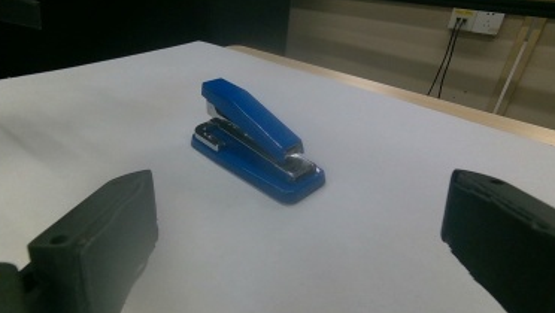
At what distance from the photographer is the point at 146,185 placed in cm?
7.9

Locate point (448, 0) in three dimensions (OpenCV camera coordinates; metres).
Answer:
(0.637, -0.582, 1.228)

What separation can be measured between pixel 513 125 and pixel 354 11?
3.961ft

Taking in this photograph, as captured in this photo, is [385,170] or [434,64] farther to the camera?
[434,64]

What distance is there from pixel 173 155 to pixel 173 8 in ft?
2.743

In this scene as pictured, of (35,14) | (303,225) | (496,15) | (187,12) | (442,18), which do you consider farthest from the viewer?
(442,18)

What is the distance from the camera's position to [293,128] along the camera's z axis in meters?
0.352

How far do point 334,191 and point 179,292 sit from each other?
0.455 ft

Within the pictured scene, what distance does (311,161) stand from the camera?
270mm

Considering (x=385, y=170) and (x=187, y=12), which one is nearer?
(x=385, y=170)

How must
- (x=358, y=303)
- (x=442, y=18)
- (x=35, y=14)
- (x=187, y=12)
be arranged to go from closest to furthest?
(x=358, y=303)
(x=35, y=14)
(x=187, y=12)
(x=442, y=18)

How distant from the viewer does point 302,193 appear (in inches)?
9.76

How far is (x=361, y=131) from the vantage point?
0.350 m

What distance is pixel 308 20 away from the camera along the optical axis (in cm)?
160.3

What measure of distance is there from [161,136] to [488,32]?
1.358 m

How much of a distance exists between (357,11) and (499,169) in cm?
134.7

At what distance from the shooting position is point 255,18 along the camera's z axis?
4.108 feet

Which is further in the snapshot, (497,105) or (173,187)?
(497,105)

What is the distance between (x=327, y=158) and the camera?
30.2cm

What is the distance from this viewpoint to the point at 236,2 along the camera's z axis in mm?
1143

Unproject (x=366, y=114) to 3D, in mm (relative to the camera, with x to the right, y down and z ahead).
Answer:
(105, -50, 389)

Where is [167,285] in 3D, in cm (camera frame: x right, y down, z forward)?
(-6.3, 7.4, 18.2)

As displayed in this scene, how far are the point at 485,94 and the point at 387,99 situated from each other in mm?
1156
